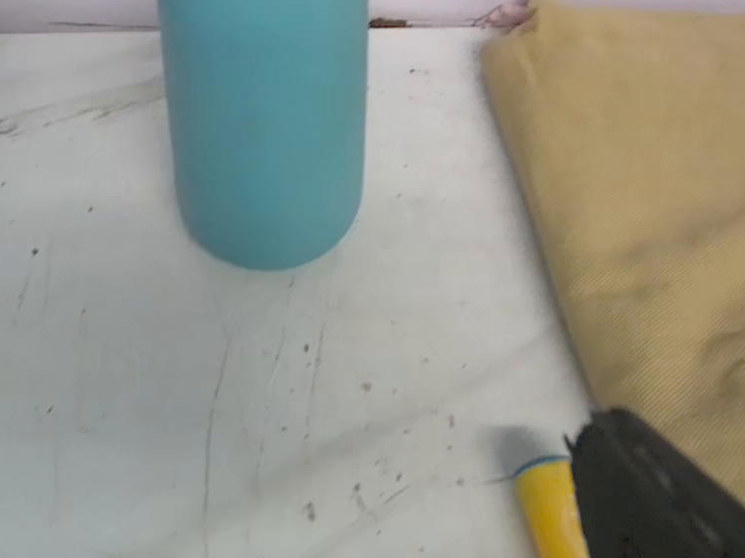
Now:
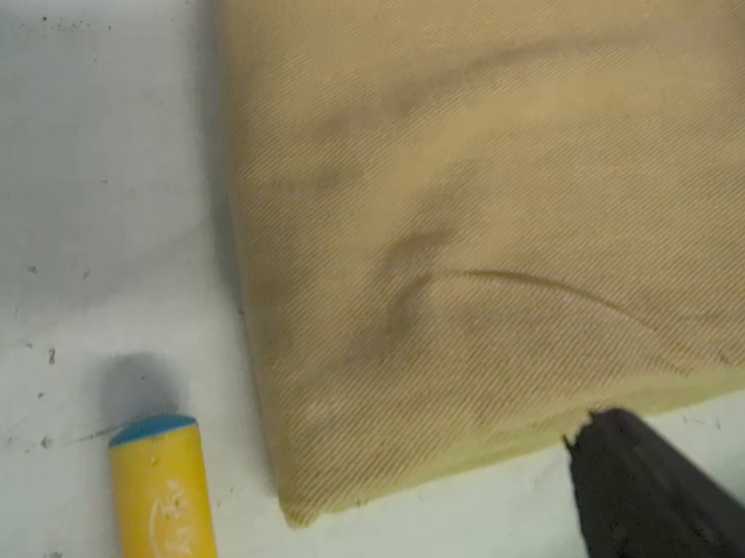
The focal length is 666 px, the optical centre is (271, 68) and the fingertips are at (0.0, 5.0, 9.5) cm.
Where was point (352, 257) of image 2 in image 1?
[677, 345]
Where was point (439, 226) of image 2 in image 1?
[744, 326]
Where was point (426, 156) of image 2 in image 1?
[720, 276]
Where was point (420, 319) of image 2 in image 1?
out of view
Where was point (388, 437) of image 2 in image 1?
[743, 468]
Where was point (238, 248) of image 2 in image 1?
[579, 347]
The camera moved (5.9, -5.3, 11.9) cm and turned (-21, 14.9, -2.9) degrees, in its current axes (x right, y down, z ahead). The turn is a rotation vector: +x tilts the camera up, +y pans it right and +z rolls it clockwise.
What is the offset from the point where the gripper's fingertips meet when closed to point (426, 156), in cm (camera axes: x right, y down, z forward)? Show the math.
In image 1: (720, 276)
Lens distortion: small, but non-square pixels can throw off triangulation
Estimated depth ≈ 22.3 cm
Right of the camera ≈ 5.2 cm
Down from the camera ≈ 2.7 cm
Offset = (right, down, depth) - fingertips = (5.2, 2.7, 22.3) - (0.0, 5.0, 9.5) = (5.2, -2.3, 12.8) cm
Between the fingers? no
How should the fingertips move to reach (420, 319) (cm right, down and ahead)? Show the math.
In image 1: out of view, so can't triangulate
Estimated depth ≈ 19.4 cm
Right of the camera ≈ 4.4 cm
Down from the camera ≈ 6.8 cm
Offset = (right, down, depth) - fingertips = (4.4, 6.8, 19.4) - (0.0, 5.0, 9.5) = (4.4, 1.8, 9.9) cm
Between the fingers? no
